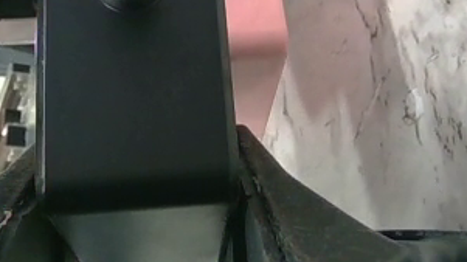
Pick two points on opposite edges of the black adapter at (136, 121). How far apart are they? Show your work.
True size: about 3.0 cm
Edge pixels: (37, 128), (234, 115)
Size in pixels = sqrt((234 - 37)^2 + (128 - 115)^2) = 197 px
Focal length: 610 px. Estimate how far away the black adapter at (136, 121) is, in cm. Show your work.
Depth = focal length * true size / size in pixels = 610 * 3.0 / 197 = 9.3 cm
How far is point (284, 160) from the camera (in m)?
0.205
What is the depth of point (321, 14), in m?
0.195
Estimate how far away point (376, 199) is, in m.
0.160
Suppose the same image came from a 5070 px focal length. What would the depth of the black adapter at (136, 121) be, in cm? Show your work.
Depth = focal length * true size / size in pixels = 5070 * 3.0 / 197 = 77.2 cm
